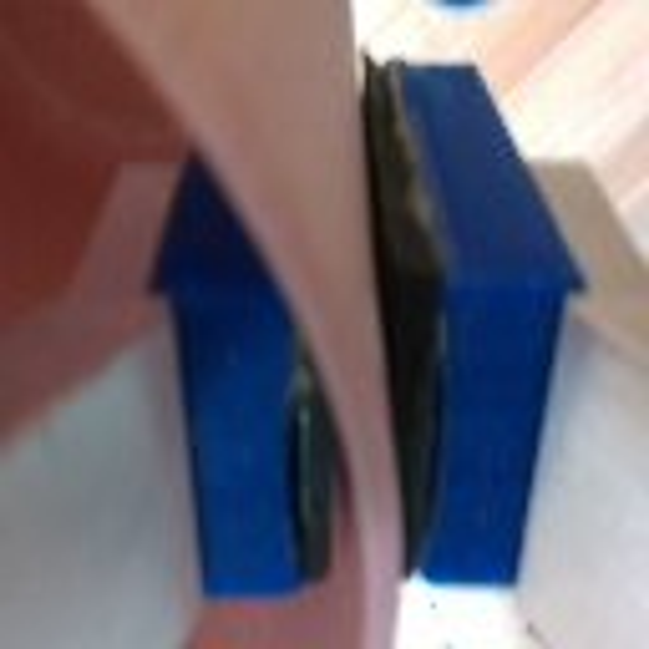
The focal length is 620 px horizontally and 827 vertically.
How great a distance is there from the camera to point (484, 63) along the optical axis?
373 millimetres

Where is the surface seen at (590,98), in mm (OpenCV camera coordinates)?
(167, -106, 398)

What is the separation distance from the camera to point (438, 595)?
537mm

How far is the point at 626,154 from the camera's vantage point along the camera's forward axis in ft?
1.379

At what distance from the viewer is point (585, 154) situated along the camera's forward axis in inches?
16.30

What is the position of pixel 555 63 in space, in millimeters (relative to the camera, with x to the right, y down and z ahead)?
(139, -118, 383)

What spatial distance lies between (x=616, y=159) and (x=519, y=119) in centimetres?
7.8

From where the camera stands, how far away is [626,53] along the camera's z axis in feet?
1.278

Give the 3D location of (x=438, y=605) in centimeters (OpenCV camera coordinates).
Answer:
(9.7, 18.3, 54.2)

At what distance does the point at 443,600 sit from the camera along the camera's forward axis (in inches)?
21.19

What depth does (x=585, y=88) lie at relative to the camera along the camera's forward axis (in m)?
0.394

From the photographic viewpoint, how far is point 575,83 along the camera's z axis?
391mm

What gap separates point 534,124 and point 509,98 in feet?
0.077

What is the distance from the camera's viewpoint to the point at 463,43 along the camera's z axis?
1.197 feet
